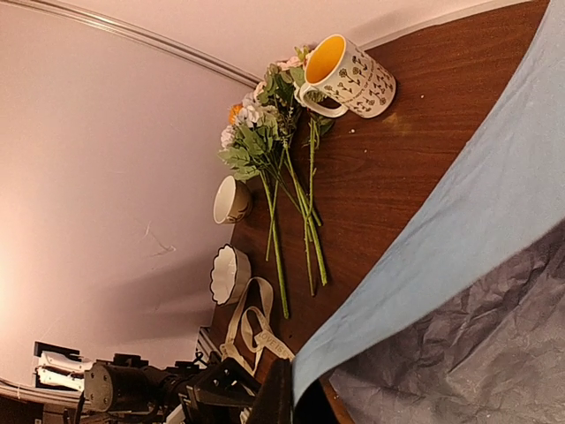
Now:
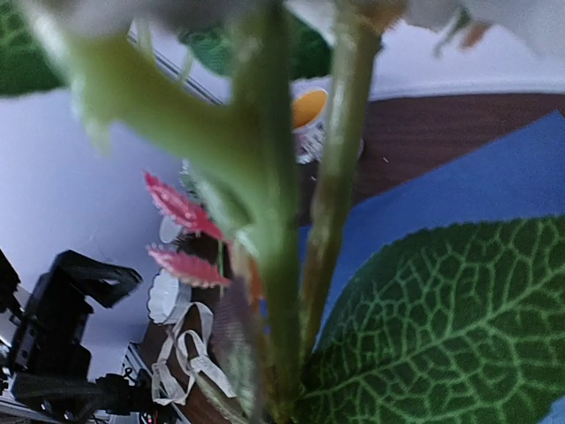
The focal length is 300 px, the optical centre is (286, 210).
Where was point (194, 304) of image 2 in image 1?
[254, 279]
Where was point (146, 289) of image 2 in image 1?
[208, 273]
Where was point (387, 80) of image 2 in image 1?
[408, 14]
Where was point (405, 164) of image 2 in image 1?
[443, 97]
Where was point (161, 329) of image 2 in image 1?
[225, 309]
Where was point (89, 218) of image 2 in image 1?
[141, 213]
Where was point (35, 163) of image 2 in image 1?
[79, 173]
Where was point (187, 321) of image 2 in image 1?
[249, 298]
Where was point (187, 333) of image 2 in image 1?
[249, 310]
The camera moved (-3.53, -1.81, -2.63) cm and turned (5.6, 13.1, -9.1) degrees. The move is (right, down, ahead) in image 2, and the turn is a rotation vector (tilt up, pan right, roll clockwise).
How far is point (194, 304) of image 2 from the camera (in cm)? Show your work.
In image 1: (254, 279)
Lens distortion: too large to triangulate
Depth by eye ≈ 59.3 cm
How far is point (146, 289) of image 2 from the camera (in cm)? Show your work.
In image 1: (208, 273)
Lens distortion: too large to triangulate
Depth by eye ≈ 74.6 cm
